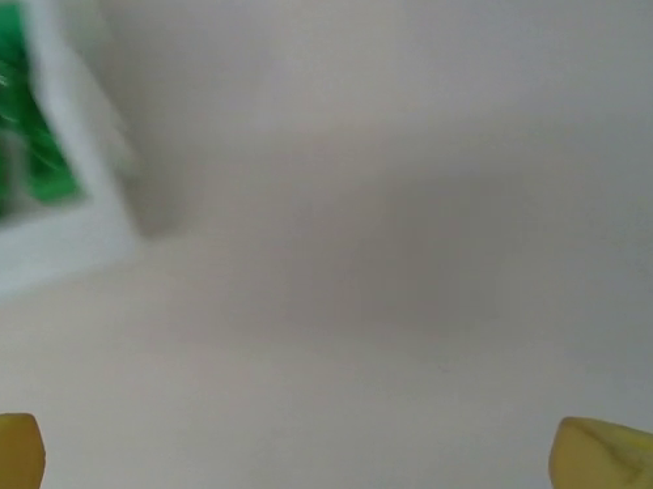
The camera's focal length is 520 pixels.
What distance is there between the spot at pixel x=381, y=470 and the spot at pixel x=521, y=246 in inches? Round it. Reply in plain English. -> Straight-line distance, the spot at pixel x=381, y=470 to the spot at pixel x=521, y=246: 4 inches.
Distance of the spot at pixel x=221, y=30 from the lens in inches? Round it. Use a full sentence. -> The camera's distance to the spot at pixel x=221, y=30 comes out to 11 inches.
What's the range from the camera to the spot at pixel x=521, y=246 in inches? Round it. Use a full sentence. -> The spot at pixel x=521, y=246 appears at a camera distance of 9 inches.
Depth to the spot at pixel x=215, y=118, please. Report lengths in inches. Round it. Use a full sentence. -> Relative to the camera, the spot at pixel x=215, y=118 sits at a depth of 10 inches.
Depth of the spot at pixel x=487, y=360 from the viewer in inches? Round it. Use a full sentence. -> In camera coordinates, the spot at pixel x=487, y=360 has a depth of 8 inches.
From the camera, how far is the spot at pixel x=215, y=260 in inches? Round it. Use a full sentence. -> The z-distance from the camera to the spot at pixel x=215, y=260 is 9 inches.
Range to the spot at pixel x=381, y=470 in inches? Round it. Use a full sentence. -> Relative to the camera, the spot at pixel x=381, y=470 sits at a depth of 8 inches.
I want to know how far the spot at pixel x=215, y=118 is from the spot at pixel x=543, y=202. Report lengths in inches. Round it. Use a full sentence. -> From the spot at pixel x=215, y=118 to the spot at pixel x=543, y=202 it is 6 inches.
